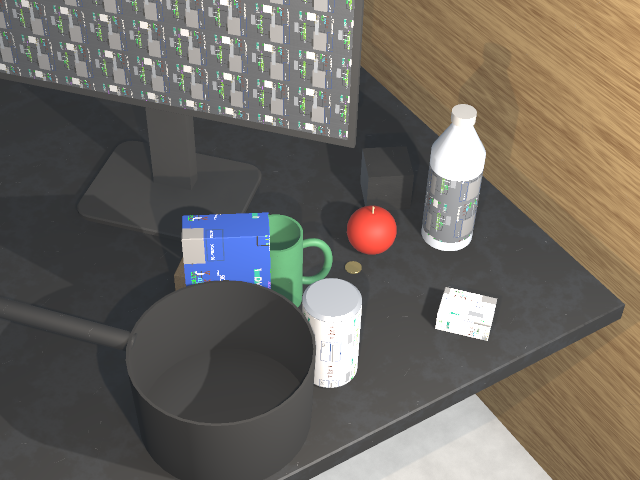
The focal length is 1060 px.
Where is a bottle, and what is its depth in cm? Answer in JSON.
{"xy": [454, 183], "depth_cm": 131.8}
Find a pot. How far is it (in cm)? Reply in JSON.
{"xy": [210, 376], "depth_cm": 123.4}
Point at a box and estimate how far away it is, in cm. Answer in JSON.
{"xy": [466, 313], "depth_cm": 128.1}
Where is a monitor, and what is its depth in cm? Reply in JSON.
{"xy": [185, 78], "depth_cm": 131.6}
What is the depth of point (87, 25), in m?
1.303
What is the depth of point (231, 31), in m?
1.249
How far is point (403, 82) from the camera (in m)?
1.954
